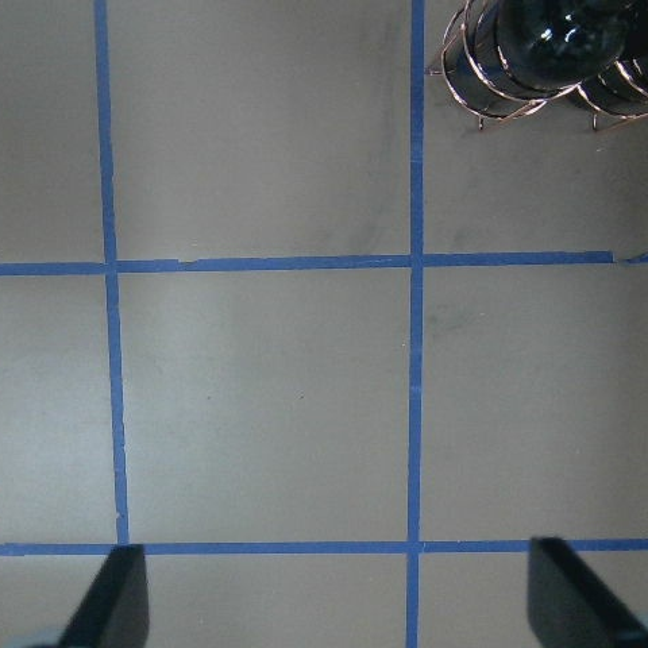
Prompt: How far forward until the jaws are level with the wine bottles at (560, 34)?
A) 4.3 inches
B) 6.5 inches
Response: B

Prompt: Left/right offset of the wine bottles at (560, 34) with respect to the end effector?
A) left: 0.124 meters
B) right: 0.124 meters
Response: B

